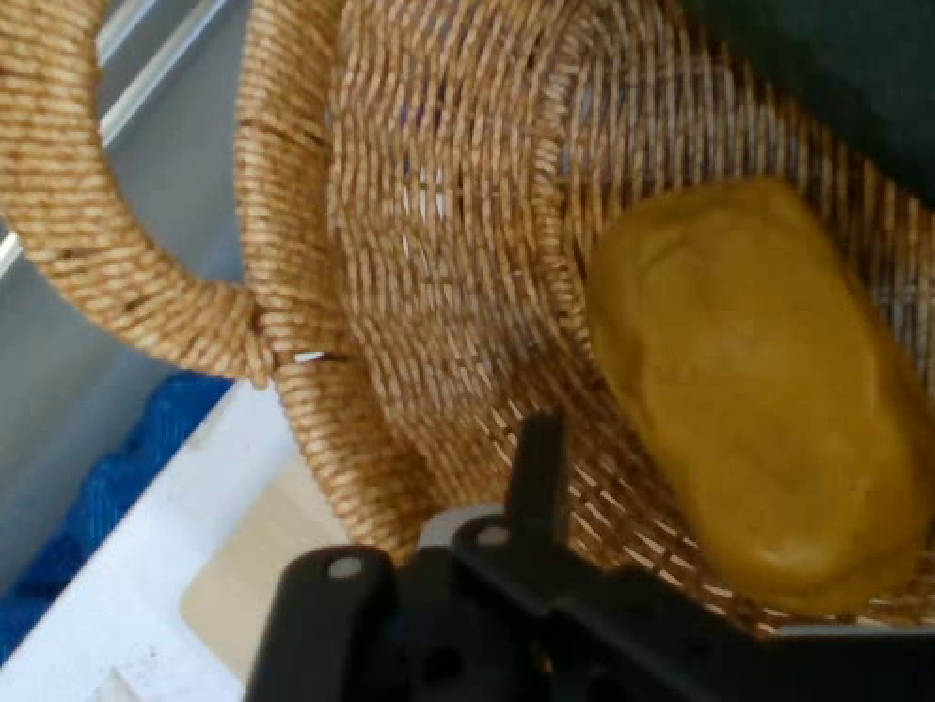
Hey, how wide's the yellow potato?
Answer: 52 millimetres
How far away does the yellow potato sit from the point where this was shot?
Answer: 215 millimetres
Which is farther from the spot the photo was taken from, the cucumber or the looped handle?
Answer: The cucumber
Next: overall length of the yellow potato.
Answer: 90 millimetres
